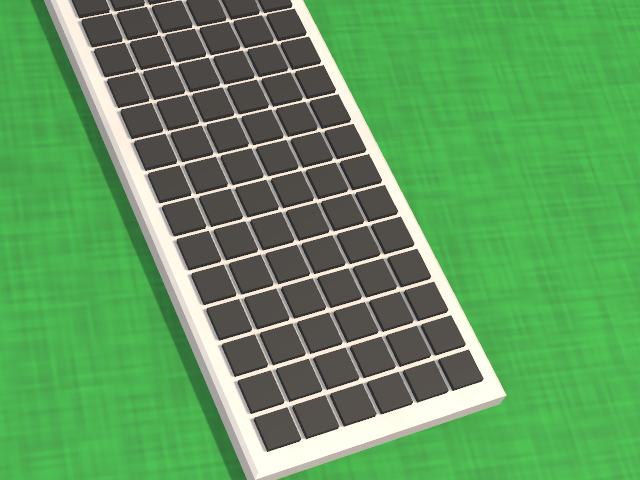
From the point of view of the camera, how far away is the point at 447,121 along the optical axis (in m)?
0.783

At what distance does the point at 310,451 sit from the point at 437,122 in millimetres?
213

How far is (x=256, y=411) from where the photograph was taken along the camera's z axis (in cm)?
65.4

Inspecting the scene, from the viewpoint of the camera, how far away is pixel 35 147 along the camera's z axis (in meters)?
0.716

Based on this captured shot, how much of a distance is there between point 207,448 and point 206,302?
67 mm

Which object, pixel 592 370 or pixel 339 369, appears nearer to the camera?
pixel 339 369

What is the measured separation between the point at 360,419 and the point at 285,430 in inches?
1.40

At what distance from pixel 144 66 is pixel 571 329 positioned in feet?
0.818

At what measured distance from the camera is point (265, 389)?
658mm

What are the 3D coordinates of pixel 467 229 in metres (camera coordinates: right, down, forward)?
(0.075, -0.005, 0.750)

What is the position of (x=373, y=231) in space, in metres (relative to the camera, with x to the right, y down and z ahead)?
(0.026, -0.004, 0.718)

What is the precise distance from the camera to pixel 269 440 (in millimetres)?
646

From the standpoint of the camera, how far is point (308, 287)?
69.1 centimetres

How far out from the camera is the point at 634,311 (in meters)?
0.748

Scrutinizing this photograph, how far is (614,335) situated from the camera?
73.7 cm

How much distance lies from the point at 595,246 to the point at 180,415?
241mm

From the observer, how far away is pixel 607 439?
2.315 feet

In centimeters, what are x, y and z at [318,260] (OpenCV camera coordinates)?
(-0.1, 1.0, 69.9)

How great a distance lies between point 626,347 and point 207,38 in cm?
26.2
